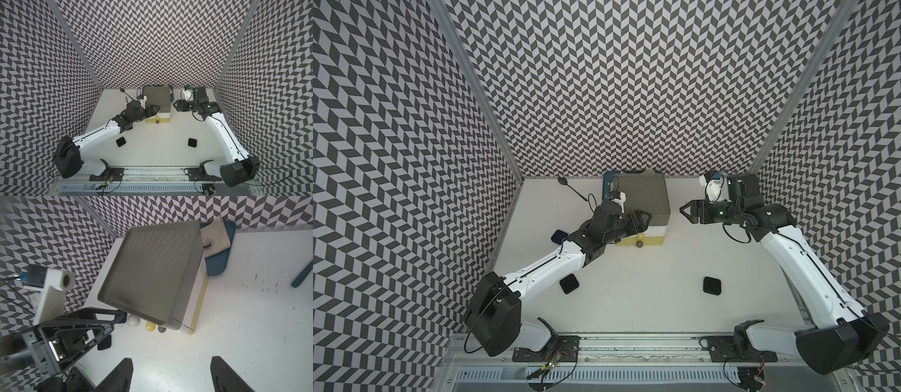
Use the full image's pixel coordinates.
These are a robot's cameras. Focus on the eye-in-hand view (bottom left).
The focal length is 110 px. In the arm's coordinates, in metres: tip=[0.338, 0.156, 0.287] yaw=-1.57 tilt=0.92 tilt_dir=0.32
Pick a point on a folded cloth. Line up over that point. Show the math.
Folded cloth: pixel (215, 240)
Spot straight below the gripper: (199, 351)
Gap right in the picture ≈ 0.097 m
Gap up in the picture ≈ 0.355 m
Picture right, in the arm's axes = (cos(yaw), sin(yaw)) = (cos(-1.57), sin(-1.57)) = (0.001, -1.000)
Picture up, in the arm's axes = (-sin(yaw), cos(yaw)) = (1.000, 0.001)
Move = gap right * picture right + gap up * picture up = 0.097 * (0.001, -1.000) + 0.355 * (1.000, 0.001) = (0.355, -0.097) m
Goal = tip + move = (0.338, 0.156) + (0.355, -0.097) = (0.693, 0.059) m
Distance to move = sqrt(0.355^2 + (-0.097)^2) = 0.368 m
Lined up before the move (within 0.02 m)? 0.368 >= 0.02, so no
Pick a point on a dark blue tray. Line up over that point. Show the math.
Dark blue tray: pixel (219, 263)
Spot straight below the gripper: (199, 351)
Gap right in the picture ≈ 0.100 m
Gap up in the picture ≈ 0.267 m
Picture right, in the arm's axes = (cos(yaw), sin(yaw)) = (cos(-1.57), sin(-1.57)) = (0.001, -1.000)
Picture up, in the arm's axes = (-sin(yaw), cos(yaw)) = (1.000, 0.001)
Move = gap right * picture right + gap up * picture up = 0.100 * (0.001, -1.000) + 0.267 * (1.000, 0.001) = (0.267, -0.100) m
Goal = tip + move = (0.338, 0.156) + (0.267, -0.100) = (0.605, 0.056) m
Distance to move = sqrt(0.267^2 + (-0.100)^2) = 0.285 m
Lined up before the move (within 0.02 m)? 0.285 >= 0.02, so no
